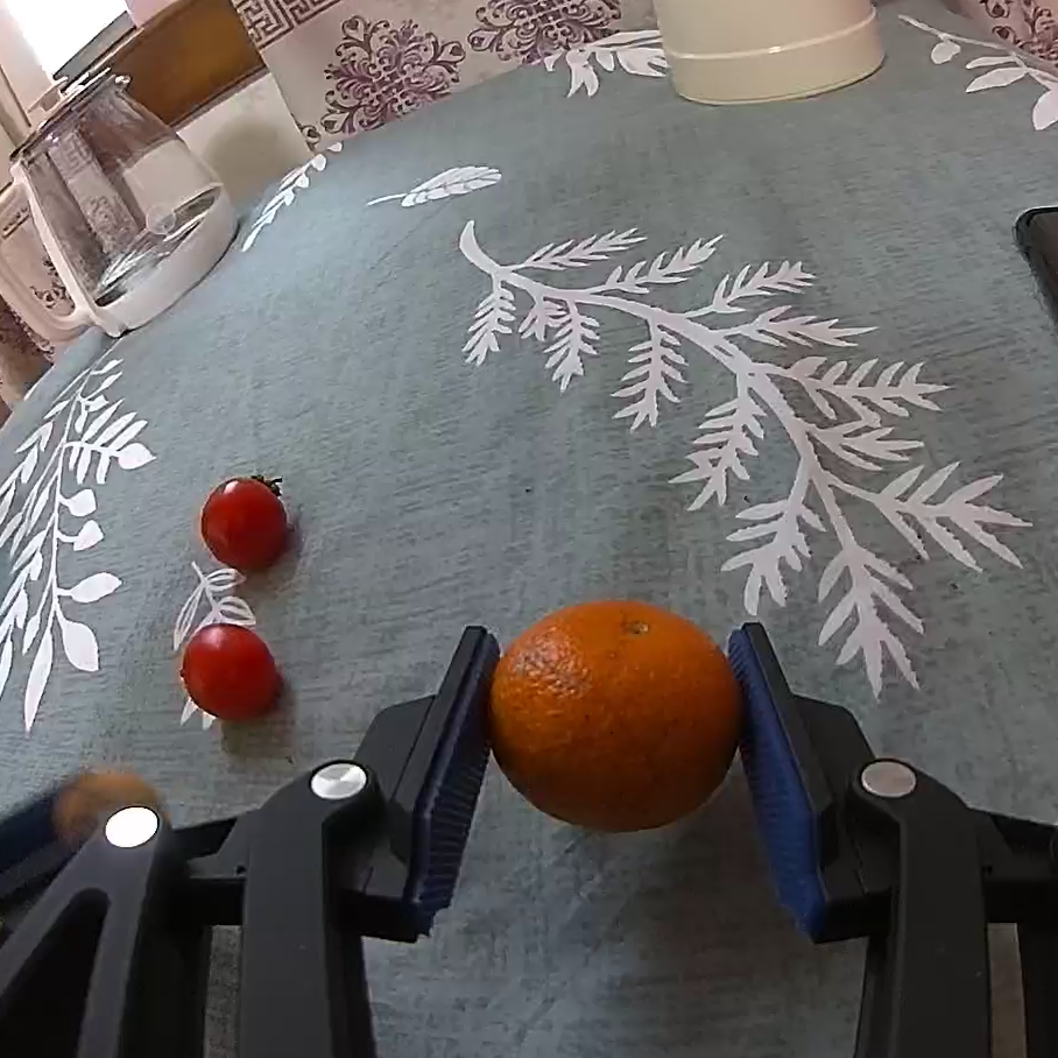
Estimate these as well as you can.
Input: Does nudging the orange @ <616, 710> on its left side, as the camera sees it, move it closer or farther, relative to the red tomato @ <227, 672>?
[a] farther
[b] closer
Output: [a] farther
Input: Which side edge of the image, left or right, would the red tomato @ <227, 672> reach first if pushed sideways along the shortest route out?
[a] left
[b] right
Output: [a] left
